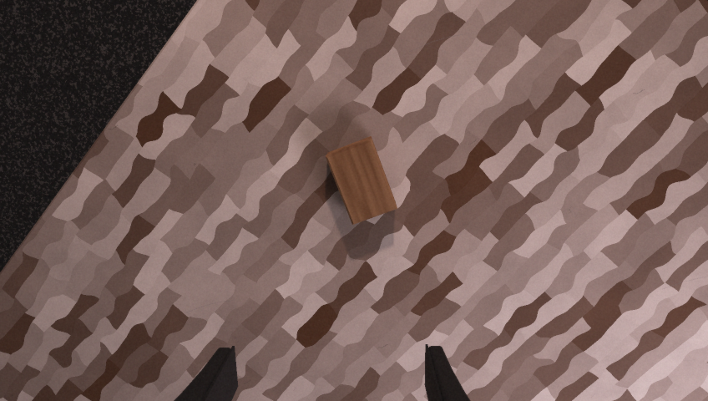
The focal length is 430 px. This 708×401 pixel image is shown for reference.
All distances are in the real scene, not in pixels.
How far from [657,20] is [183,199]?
0.366 meters

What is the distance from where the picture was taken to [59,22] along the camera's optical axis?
1.214 meters

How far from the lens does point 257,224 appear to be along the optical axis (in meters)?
0.341

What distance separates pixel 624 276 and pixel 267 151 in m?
0.296

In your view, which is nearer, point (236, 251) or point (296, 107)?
point (296, 107)

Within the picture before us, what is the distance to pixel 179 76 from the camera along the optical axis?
31.7 centimetres

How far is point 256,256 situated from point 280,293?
36 millimetres

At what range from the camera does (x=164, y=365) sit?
14.66 inches

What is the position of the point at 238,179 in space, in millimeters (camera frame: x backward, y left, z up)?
(-334, 89, 16)

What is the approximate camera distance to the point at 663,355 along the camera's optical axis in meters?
0.358

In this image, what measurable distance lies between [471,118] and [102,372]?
372mm

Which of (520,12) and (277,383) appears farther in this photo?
(277,383)

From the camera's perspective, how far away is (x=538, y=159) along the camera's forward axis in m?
0.324

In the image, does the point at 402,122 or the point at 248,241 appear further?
the point at 248,241

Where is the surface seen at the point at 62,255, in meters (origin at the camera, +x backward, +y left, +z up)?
(-0.351, 0.236, -0.044)

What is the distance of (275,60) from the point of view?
1.027 feet

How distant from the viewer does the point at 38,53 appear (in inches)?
48.61
